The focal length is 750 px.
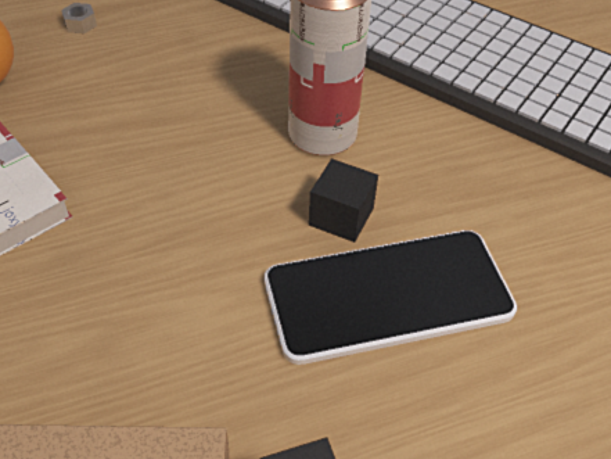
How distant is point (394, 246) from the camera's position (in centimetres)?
50.2

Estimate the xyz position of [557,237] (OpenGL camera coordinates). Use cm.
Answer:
(17.5, -0.6, -52.1)

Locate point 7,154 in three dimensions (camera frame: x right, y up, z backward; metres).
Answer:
(-0.211, 0.053, -0.532)

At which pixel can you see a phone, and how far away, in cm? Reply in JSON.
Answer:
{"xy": [385, 296], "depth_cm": 47.6}

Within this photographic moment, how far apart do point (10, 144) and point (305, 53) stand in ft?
0.732

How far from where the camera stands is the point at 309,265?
1.606 feet

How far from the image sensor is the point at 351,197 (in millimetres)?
493

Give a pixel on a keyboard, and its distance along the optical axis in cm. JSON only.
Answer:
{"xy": [493, 65], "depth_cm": 61.9}

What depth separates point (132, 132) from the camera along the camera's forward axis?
578 millimetres

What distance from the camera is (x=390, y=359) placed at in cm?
45.5

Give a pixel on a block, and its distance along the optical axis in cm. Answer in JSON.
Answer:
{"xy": [342, 200], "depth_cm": 49.1}

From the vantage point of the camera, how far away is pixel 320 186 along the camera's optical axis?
19.62 inches

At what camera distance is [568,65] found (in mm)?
619

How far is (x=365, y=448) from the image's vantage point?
41.8cm

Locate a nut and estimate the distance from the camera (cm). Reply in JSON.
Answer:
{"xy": [79, 18], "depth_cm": 64.9}
